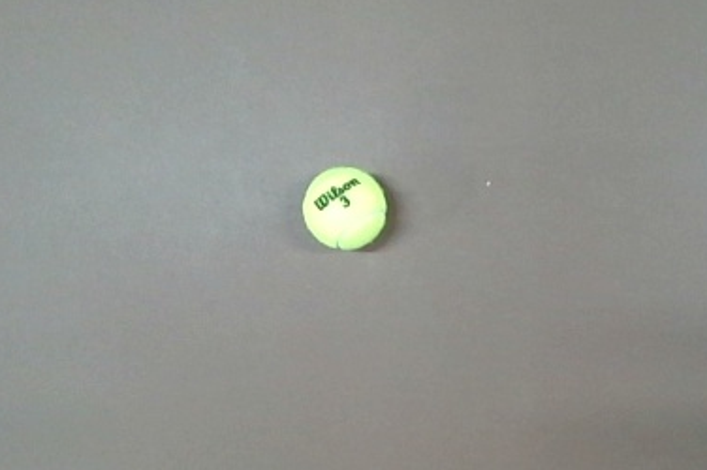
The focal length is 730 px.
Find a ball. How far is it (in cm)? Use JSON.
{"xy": [346, 198], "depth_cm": 58.5}
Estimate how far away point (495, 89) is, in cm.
62.7
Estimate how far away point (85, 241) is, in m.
0.664
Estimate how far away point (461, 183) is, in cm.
63.8
